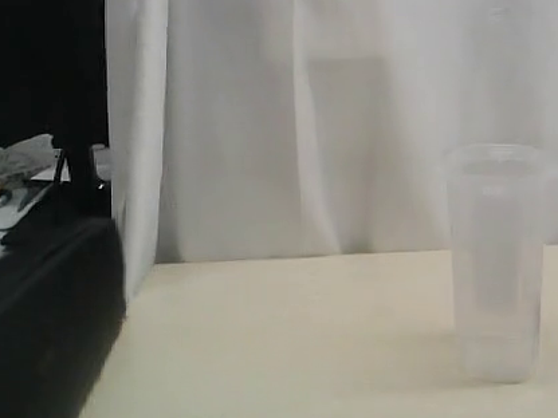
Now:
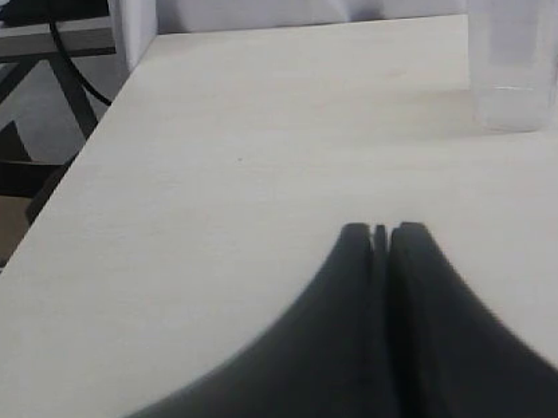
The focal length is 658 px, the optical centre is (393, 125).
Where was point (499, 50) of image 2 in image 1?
[483, 302]
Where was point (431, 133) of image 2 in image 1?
[418, 382]
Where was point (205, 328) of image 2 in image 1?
out of view
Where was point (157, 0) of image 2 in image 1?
[159, 232]
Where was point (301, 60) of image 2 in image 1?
[292, 295]
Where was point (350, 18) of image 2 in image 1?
[342, 249]
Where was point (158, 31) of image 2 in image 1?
[156, 260]
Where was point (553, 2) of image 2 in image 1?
[530, 260]
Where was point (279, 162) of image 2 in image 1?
[265, 414]
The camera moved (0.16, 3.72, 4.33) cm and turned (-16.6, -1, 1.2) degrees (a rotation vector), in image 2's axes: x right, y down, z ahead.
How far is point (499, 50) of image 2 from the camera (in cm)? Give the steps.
Match in image 1: (483, 302)
Lens distortion: small
Without the rotation = (483, 302) rotated by (16.6, 1, -1.2) degrees = (493, 106)
Shift in y = 106 - 50 = 56 px
Pixels from centre = 106 - 125 = -19 px
Depth = (focal length * move down - pixels from centre * move ahead) / shift = (658 * 3.72 - (-19) * 4.33) / 56 = (2447.76 - (-82.27)) / 56 = 2530.03 / 56 = 45.2 cm
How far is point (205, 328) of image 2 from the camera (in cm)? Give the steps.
Match in image 1: out of view, so can't triangulate
Depth by eye ≈ 34.9 cm
